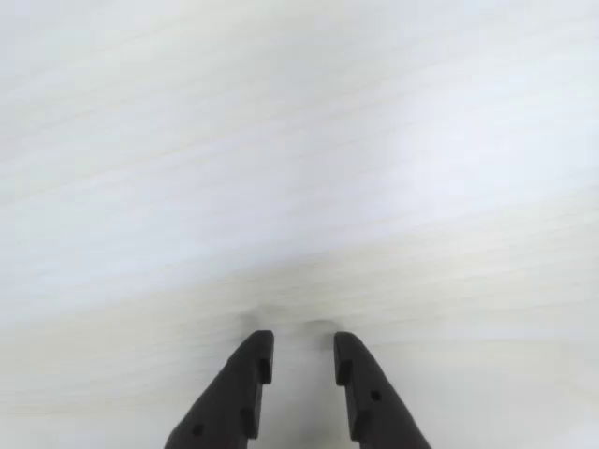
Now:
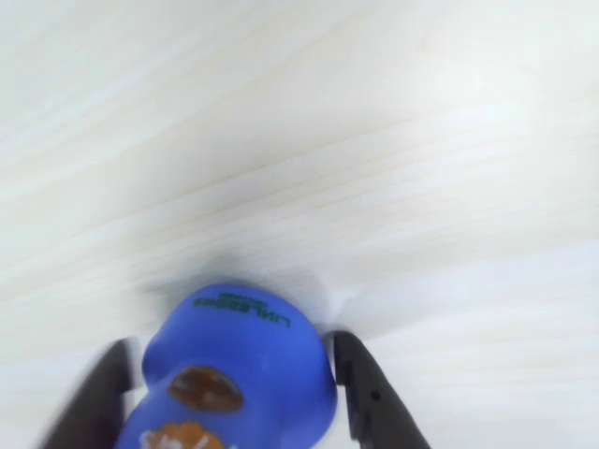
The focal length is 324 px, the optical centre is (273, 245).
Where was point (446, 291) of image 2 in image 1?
[136, 150]
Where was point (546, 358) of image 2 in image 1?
[209, 207]
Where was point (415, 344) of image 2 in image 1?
[117, 198]
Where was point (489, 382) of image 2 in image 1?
[170, 230]
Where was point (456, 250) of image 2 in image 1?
[141, 117]
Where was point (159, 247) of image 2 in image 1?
out of view
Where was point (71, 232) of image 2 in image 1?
out of view
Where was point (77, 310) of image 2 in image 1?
out of view
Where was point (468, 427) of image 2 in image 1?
[159, 277]
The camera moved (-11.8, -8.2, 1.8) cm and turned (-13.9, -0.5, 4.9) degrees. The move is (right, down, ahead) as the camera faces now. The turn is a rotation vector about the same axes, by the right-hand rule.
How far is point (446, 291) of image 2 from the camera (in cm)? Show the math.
Match in image 1: (136, 150)
Lens distortion: small
Corrected for the turn = (136, 150) rotated by (13.9, 0.5, -4.9) degrees = (113, 71)
Disparity in x = 113 - 446 = -333 px
Pixels from centre = 113 - 273 = -160 px
Depth = (focal length × move right - pixels from centre × move ahead) / disparity = (324 × (-11.8) - (-160) × 1.8) / (-333) = (-3823.2 - (-288)) / (-333) = -3535.2 / (-333) = 10.6 cm
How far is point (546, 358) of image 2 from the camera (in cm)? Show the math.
Match in image 1: (209, 207)
Lens distortion: small
Corrected for the turn = (209, 207) rotated by (13.9, 0.5, -4.9) degrees = (202, 130)
Disparity in x = 202 - 546 = -344 px
Pixels from centre = 202 - 273 = -71 px
Depth = (focal length × move right - pixels from centre × move ahead) / disparity = (324 × (-11.8) - (-71) × 1.8) / (-344) = (-3823.2 - (-127.8)) / (-344) = -3695.4 / (-344) = 10.7 cm
